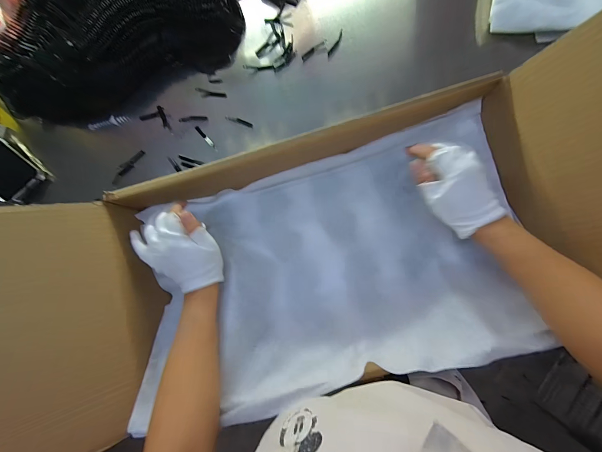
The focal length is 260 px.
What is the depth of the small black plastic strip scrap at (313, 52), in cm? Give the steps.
Edge pixels: (301, 59), (326, 41)
Actual span: about 5.3 cm
Span in the image = sqrt((326 - 301)^2 + (59 - 41)^2) = 31 px
Distance from the camera = focal length * actual span / span in the image = 260 * 5.3 / 31 = 44.5 cm
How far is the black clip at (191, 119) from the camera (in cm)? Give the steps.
Edge pixels: (178, 119), (208, 118)
Actual span: about 5.2 cm
Span in the image = sqrt((208 - 178)^2 + (119 - 118)^2) = 30 px
Distance from the camera = focal length * actual span / span in the image = 260 * 5.2 / 30 = 45.1 cm
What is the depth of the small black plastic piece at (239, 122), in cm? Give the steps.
Edge pixels: (226, 116), (253, 126)
Actual span: about 5.0 cm
Span in the image = sqrt((253 - 226)^2 + (126 - 116)^2) = 29 px
Distance from the camera = focal length * actual span / span in the image = 260 * 5.0 / 29 = 44.8 cm
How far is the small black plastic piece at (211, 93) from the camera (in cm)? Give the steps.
Edge pixels: (195, 90), (227, 96)
Actual span: about 5.6 cm
Span in the image = sqrt((227 - 195)^2 + (96 - 90)^2) = 33 px
Distance from the camera = focal length * actual span / span in the image = 260 * 5.6 / 33 = 44.1 cm
